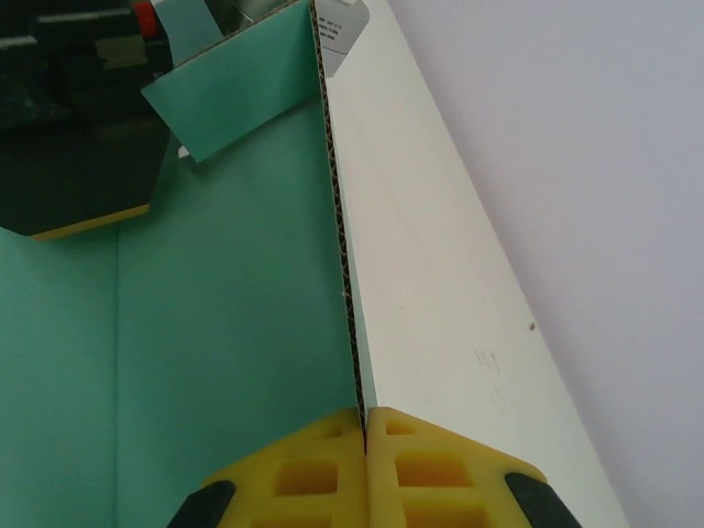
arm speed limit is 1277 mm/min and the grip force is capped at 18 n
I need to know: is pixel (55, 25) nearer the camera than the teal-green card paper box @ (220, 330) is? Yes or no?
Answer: yes
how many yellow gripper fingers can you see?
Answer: two fingers
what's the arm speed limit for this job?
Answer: the arm speed limit is 1277 mm/min.
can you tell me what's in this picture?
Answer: a yellow two-fingered gripper is at the edge of a green cardboard piece, with a dark object at the upper left and a white surface beside a pale wall on the right.
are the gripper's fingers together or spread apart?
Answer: they're together, meeting around the edge of the cardboard.
